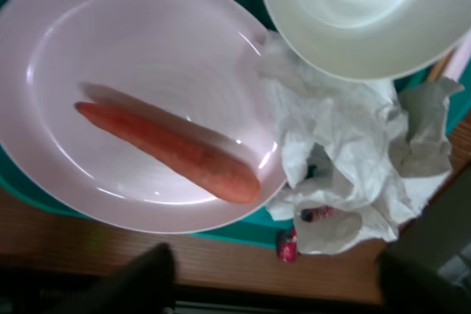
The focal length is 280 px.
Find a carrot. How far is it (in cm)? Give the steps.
Pixel: (195, 160)
Endpoints: (91, 103), (257, 195)
Apparent size = √((257 - 91)² + (195 - 103)²) = 190 px
Physical size ≈ 12.5 cm
Distance = focal length · physical size / apparent size = 280 · 12.5 / 190 = 18.4 cm
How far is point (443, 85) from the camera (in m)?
0.167
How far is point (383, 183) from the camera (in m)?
0.163
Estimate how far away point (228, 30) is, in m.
0.164
